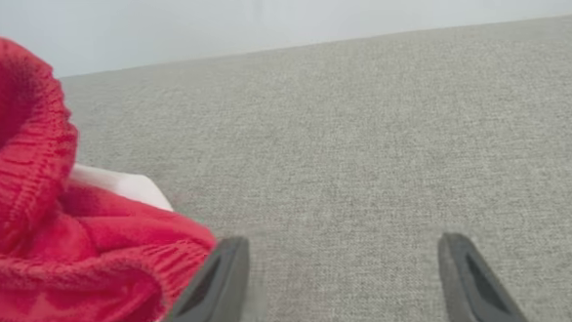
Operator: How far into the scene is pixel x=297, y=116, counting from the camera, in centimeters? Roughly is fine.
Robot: Around 26 centimeters
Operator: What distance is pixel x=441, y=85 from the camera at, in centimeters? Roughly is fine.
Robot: Around 26 centimeters
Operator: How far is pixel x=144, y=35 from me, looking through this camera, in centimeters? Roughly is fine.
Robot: Around 57 centimeters
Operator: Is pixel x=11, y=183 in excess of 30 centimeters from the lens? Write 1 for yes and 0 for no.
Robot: 0
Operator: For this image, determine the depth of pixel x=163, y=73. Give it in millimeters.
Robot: Around 355 millimeters
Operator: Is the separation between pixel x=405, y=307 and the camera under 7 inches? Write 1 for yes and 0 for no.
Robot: 1
